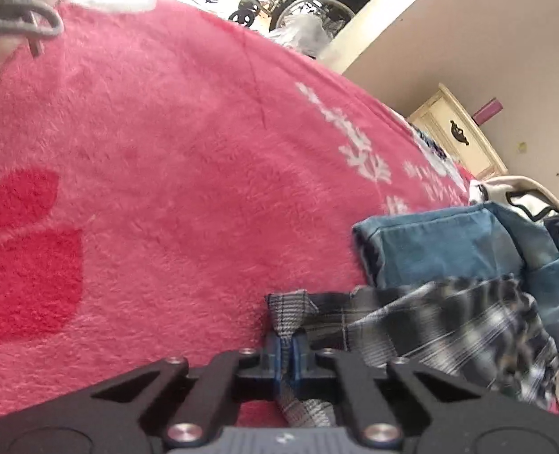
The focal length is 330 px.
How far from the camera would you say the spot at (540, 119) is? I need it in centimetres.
122.1cm

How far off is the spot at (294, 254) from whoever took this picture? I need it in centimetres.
18.2cm

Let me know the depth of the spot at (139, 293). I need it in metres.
0.120m

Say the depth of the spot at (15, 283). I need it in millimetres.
90mm

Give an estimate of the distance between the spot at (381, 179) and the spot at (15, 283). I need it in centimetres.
29.6cm

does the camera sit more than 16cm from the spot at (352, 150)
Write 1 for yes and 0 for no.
1

